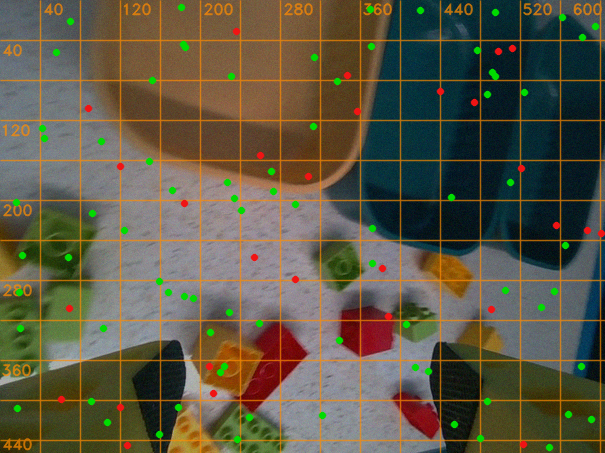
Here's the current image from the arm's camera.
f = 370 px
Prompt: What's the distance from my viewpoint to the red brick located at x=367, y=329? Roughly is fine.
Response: About 315 millimetres.

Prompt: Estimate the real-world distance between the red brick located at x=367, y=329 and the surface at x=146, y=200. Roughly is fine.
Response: About 204 millimetres.

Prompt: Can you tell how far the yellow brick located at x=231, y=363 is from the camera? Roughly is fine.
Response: About 248 millimetres.

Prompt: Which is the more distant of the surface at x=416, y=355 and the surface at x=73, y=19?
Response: The surface at x=416, y=355.

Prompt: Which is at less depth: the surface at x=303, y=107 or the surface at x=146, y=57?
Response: The surface at x=146, y=57.

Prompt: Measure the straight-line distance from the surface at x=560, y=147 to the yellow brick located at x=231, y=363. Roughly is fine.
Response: About 458 millimetres.

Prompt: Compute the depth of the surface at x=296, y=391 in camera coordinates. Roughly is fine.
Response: About 324 millimetres.

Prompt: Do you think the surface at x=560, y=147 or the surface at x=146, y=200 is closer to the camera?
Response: The surface at x=146, y=200.

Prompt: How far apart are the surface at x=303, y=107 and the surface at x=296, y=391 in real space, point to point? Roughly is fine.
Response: About 243 millimetres.

